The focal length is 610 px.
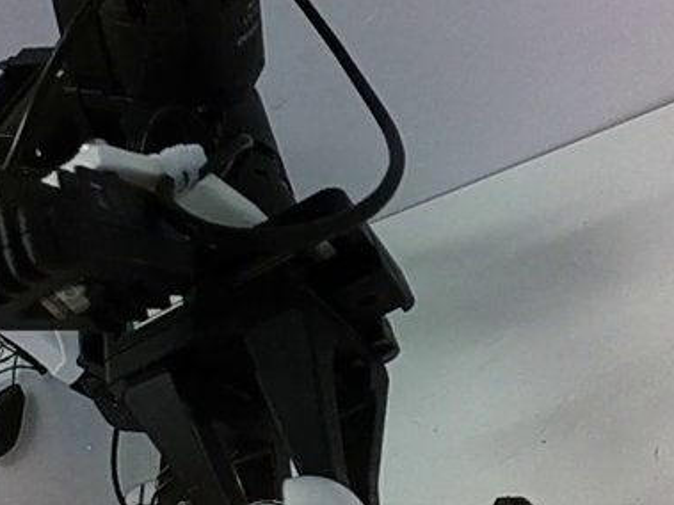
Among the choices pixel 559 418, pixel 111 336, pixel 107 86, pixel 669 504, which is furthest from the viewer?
pixel 559 418

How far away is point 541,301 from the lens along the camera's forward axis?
0.477 metres

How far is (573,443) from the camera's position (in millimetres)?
388

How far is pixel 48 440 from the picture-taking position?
2.042ft

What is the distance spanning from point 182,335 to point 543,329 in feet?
1.162

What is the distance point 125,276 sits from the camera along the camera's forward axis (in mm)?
127

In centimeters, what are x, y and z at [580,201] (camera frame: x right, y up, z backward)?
(22.0, 4.5, -52.3)

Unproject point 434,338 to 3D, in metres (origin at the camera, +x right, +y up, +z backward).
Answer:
(0.081, -0.072, -0.502)

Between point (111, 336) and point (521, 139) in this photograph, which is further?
point (521, 139)

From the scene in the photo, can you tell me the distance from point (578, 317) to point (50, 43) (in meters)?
0.495

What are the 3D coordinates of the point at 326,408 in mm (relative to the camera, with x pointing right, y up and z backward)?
(-3, -41, -156)

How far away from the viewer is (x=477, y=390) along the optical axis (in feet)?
1.481

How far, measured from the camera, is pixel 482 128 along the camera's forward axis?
1.833 ft

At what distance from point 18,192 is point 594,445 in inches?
15.37

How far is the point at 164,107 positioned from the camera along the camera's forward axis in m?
0.203

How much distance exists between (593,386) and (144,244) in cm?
37.4

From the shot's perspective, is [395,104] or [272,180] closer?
[272,180]

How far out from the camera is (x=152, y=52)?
189 millimetres

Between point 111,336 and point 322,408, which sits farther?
point 111,336

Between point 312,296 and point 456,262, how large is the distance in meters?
0.393

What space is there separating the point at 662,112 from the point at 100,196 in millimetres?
577

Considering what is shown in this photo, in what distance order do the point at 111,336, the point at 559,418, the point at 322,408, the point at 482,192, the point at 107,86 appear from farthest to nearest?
the point at 482,192 → the point at 559,418 → the point at 107,86 → the point at 111,336 → the point at 322,408

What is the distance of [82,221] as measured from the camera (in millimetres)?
107
